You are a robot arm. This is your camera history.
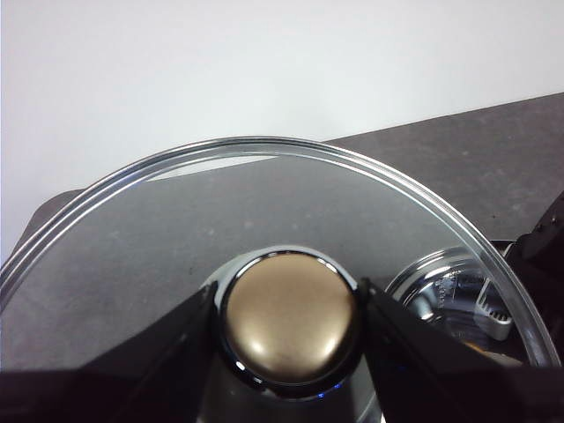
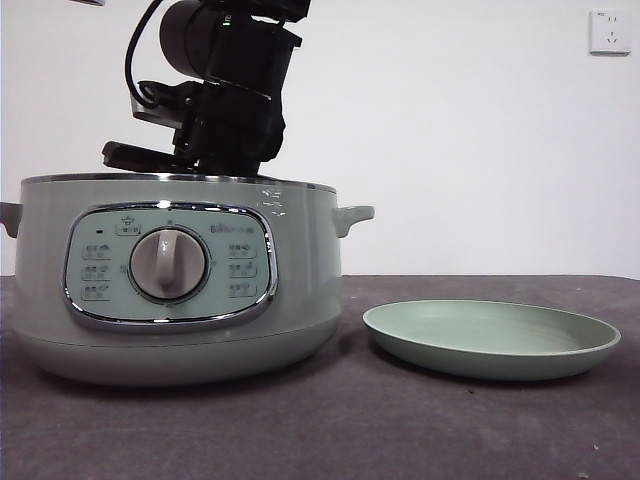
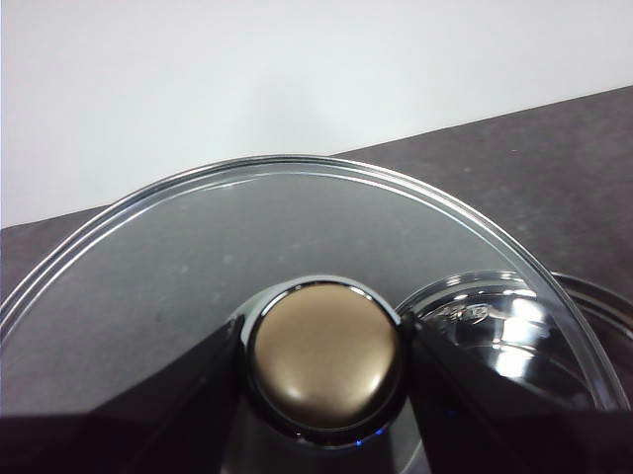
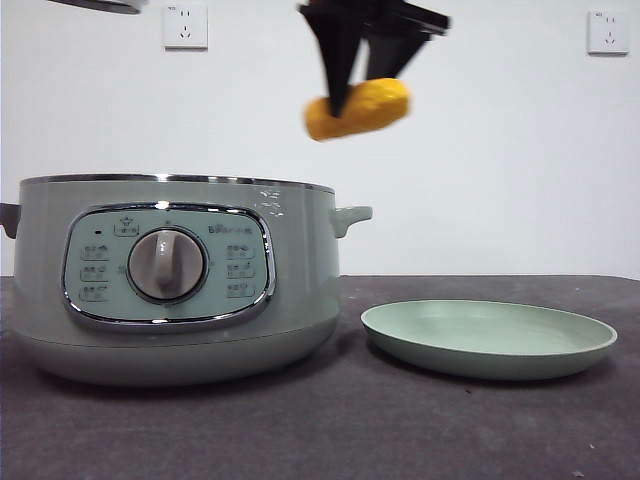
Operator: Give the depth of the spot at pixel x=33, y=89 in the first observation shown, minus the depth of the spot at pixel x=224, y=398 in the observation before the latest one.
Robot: 60.2 centimetres
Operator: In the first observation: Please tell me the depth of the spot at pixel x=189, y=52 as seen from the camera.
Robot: 69.6 centimetres
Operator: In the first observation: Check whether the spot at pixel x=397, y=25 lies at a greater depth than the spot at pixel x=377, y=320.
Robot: yes
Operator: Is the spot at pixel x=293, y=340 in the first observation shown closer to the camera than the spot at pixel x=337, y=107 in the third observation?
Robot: yes
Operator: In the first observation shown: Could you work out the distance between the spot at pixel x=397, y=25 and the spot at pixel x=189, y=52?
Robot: 36.7 centimetres
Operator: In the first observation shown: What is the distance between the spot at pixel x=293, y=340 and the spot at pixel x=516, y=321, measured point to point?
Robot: 10.5 centimetres
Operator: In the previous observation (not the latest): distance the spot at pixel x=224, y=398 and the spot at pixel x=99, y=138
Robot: 73.4 centimetres
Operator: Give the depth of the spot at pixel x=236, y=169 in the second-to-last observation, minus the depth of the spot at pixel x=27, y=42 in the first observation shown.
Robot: -47.0 centimetres
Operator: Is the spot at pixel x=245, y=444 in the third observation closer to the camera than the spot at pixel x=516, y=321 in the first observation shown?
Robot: yes
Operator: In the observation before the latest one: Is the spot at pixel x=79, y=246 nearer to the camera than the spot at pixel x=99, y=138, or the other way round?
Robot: the spot at pixel x=79, y=246
